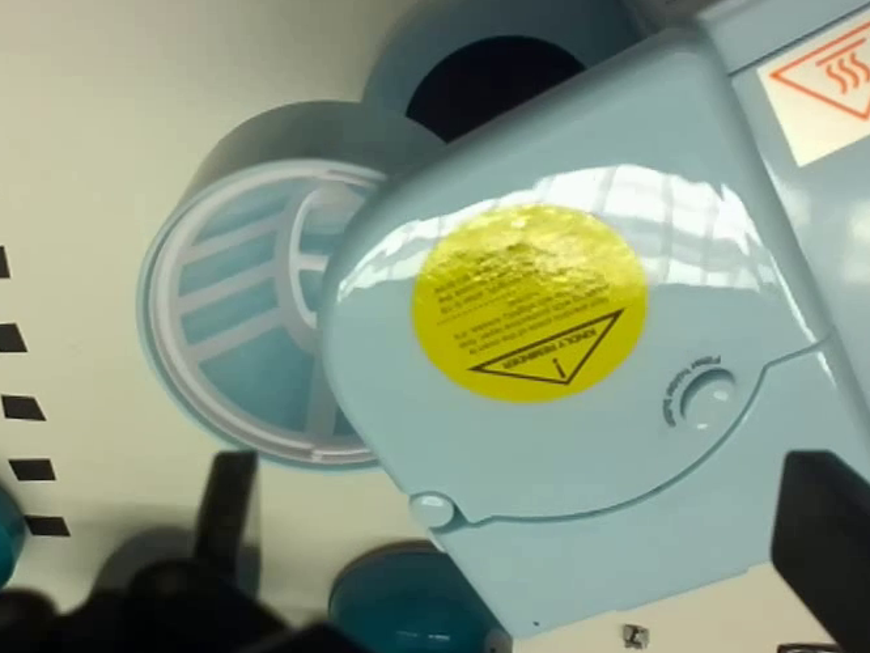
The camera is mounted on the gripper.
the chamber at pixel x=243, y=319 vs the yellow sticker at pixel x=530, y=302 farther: chamber
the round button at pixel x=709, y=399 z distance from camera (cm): 27.7
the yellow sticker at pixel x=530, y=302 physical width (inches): 2.5
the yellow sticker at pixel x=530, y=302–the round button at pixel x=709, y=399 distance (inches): 2.4
